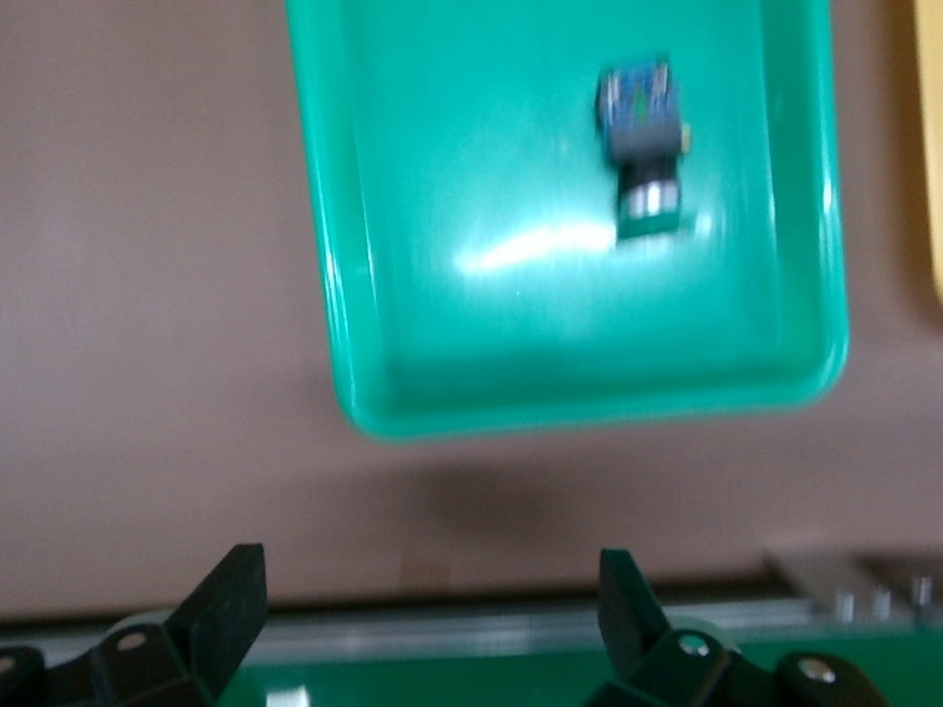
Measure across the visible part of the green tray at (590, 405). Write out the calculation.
Actual size ≈ 25.1 cm
Edges: (314, 221), (839, 190)
Apparent size = √((839 - 314)² + (221 - 190)²) = 526 px
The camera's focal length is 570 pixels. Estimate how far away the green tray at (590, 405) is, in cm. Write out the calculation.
Depth = focal length × actual size / apparent size = 570 × 25.1 / 526 = 27.2 cm
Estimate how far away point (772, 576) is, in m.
0.297
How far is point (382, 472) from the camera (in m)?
0.323
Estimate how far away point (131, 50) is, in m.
0.320
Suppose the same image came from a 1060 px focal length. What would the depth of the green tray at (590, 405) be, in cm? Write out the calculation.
Depth = focal length × actual size / apparent size = 1060 × 25.1 / 526 = 50.6 cm
